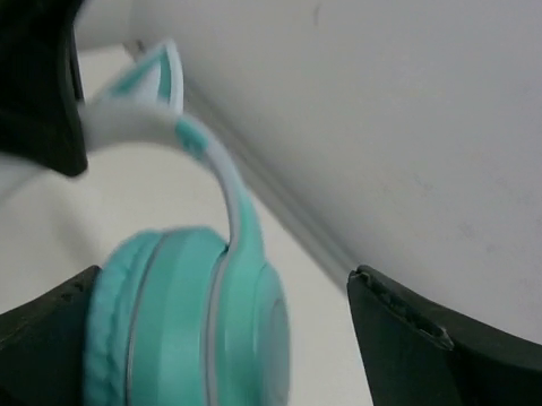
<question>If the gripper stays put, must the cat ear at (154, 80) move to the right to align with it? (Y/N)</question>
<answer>Y</answer>
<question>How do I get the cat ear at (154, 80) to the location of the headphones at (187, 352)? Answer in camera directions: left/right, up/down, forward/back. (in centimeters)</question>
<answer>Right by 2.8cm, then down by 10.3cm, then back by 10.4cm</answer>
